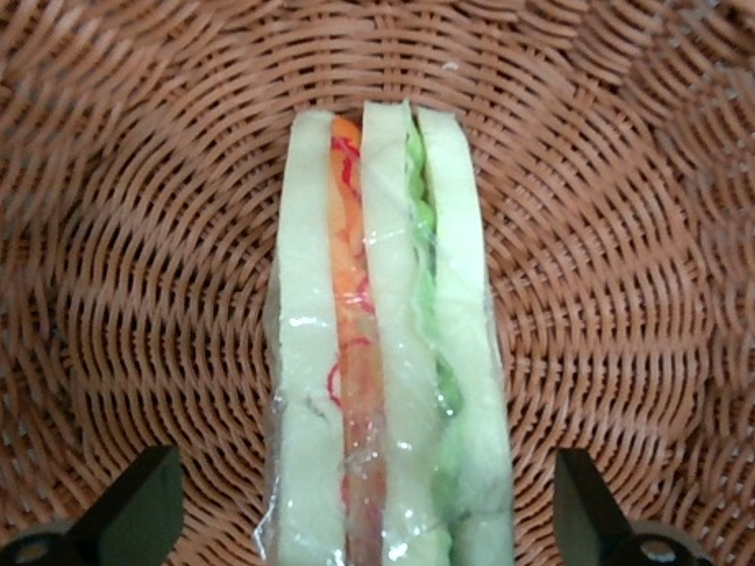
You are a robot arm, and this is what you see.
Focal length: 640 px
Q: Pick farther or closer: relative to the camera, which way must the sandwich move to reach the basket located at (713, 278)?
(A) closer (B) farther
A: (B) farther
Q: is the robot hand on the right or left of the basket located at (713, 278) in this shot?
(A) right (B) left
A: (B) left
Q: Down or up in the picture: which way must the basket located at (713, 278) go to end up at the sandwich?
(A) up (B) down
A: (B) down
